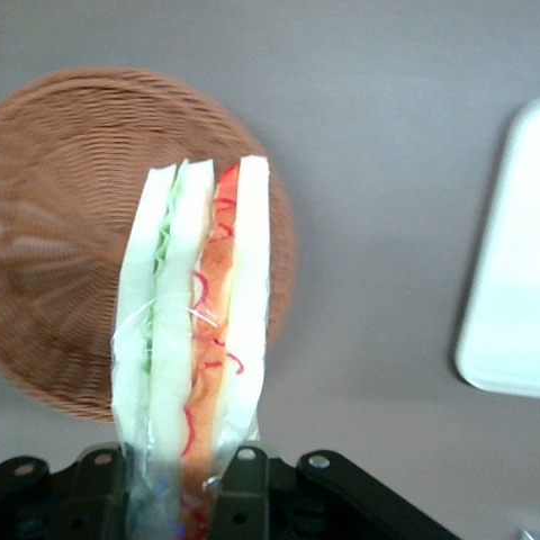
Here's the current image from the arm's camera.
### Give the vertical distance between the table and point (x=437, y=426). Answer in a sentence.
It's 0.000 m up.

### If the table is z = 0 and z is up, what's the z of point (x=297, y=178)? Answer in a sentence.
It's 0.000 m up.

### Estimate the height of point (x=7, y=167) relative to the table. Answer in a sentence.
Its height is 0.026 m.

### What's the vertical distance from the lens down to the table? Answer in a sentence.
The camera is at 0.400 m.

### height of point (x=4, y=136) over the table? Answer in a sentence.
It's 0.039 m up.

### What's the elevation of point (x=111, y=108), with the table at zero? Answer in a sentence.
Its height is 0.032 m.

